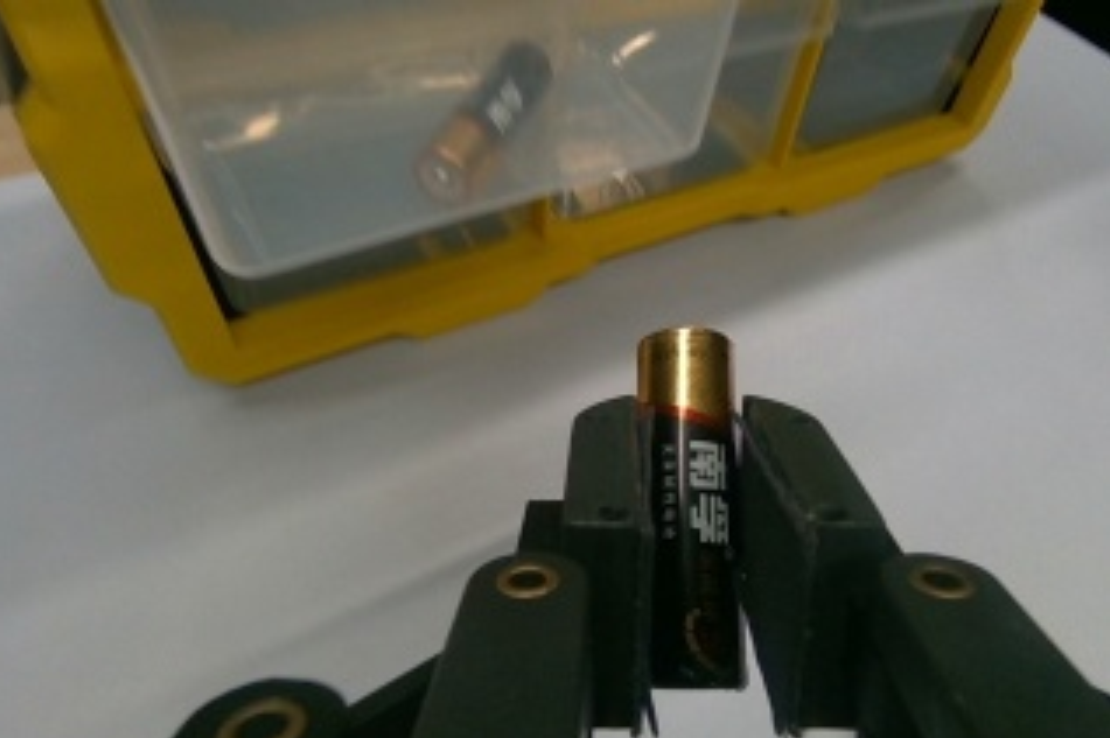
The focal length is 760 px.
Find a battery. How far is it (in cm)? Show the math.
Pixel: (688, 417)
Opposite edges: (683, 329), (701, 685)
Size in pixels = √((701 - 683)² + (685 - 329)²) = 356 px
Real size ≈ 4.4 cm
Distance = focal length × real size / size in pixels = 760 × 4.4 / 356 = 9.4 cm
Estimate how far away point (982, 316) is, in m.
0.342
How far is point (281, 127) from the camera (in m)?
0.141
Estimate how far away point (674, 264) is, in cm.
33.9
